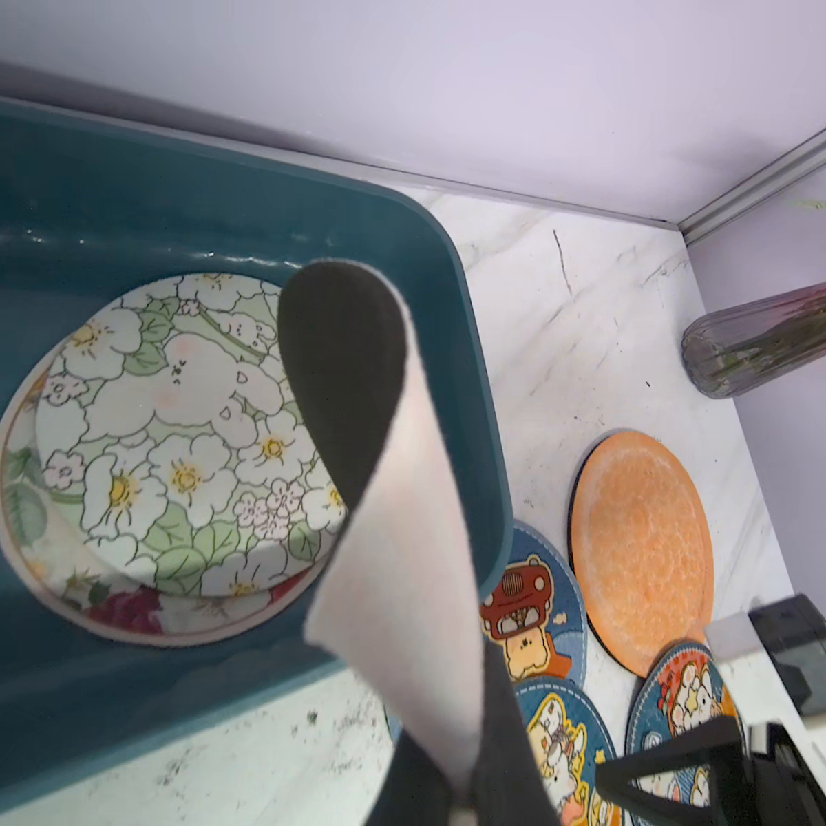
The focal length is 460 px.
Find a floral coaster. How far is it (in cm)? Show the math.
Pixel: (162, 429)
Edges: (132, 291), (223, 595)
Span in pixels = √((223 - 132)² + (595 - 291)²) = 317 px
True span ≈ 16.4 cm
Depth = focal length · true span / span in pixels = 460 · 16.4 / 317 = 23.8 cm
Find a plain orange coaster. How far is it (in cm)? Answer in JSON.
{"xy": [640, 543], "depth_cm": 44.8}
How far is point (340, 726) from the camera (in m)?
0.270
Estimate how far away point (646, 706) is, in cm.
40.2
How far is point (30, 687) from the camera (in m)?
0.197
